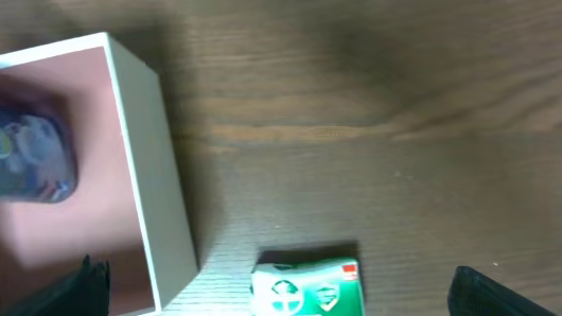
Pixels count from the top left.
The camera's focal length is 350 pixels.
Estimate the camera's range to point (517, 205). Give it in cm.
Around 30.0 cm.
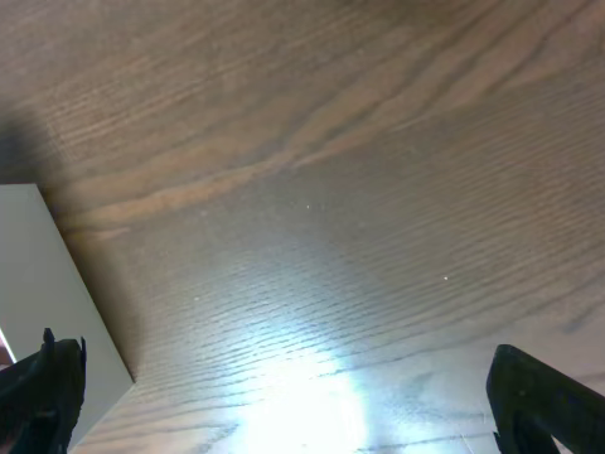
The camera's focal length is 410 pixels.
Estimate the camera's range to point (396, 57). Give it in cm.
Around 28.9 cm.
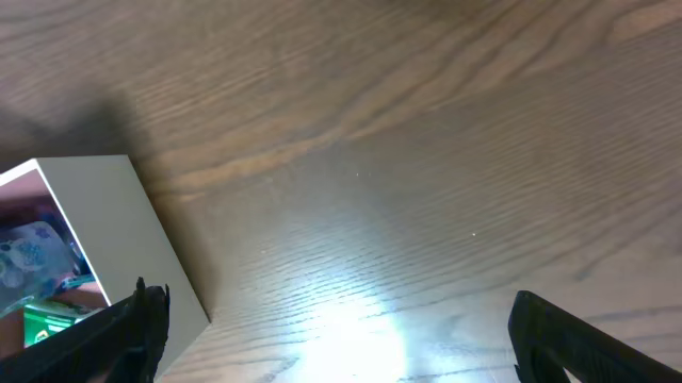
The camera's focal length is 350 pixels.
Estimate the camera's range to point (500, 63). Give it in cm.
Around 28.1 cm.
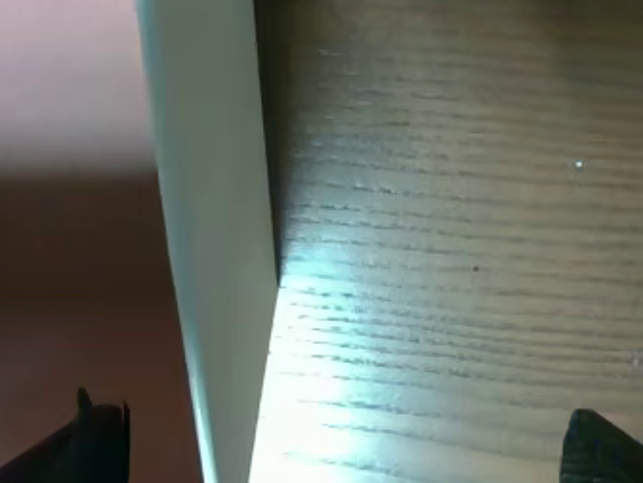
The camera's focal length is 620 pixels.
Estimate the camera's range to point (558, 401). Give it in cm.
Around 18.7 cm.
